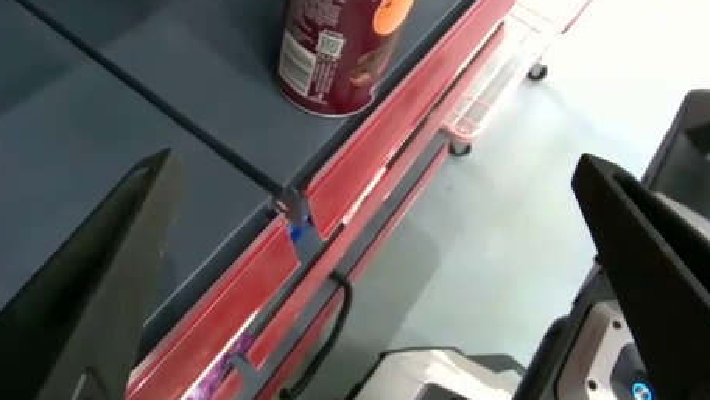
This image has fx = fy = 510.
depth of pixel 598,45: 1.99 m
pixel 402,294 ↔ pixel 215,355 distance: 1.03 m
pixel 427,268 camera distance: 1.31 m
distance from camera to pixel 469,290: 1.33 m
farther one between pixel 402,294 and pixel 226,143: pixel 402,294
